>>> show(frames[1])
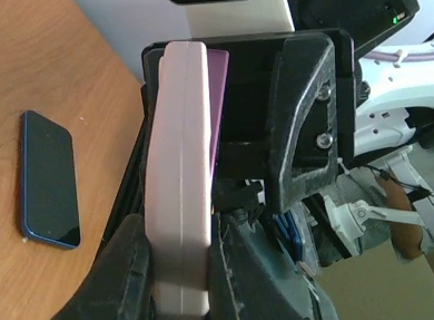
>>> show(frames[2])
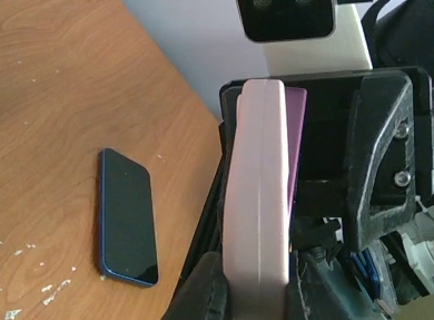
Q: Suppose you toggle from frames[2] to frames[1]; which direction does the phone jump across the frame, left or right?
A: left
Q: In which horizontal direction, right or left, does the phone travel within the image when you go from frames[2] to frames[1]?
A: left
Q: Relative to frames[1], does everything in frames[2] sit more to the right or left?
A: right
